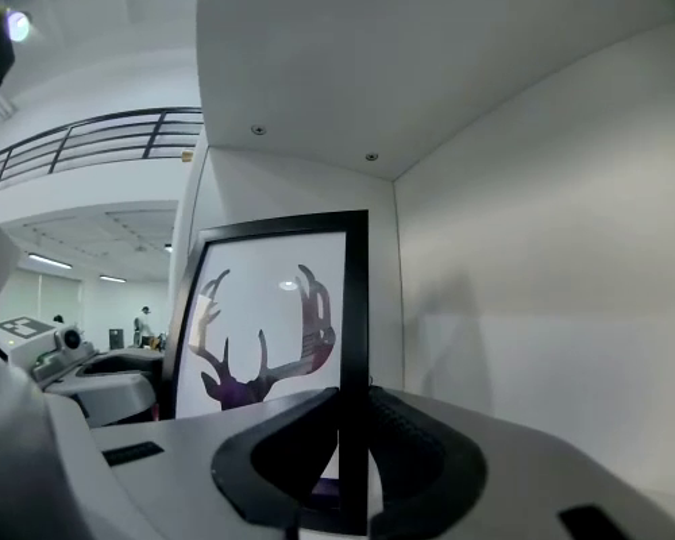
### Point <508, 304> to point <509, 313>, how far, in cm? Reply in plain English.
distance from point <508, 304> to point <509, 313> is roughly 0.8 centimeters

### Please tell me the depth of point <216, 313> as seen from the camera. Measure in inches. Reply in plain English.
Point <216, 313> lies at roughly 5.0 inches from the camera.

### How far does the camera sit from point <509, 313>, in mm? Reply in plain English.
The camera is separated from point <509, 313> by 130 millimeters.

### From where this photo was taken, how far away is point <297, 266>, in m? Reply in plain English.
The distance between the lens and point <297, 266> is 0.129 meters.

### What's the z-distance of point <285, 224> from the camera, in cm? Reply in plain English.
The distance from the camera to point <285, 224> is 14.0 centimeters.

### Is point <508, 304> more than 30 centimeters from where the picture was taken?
No

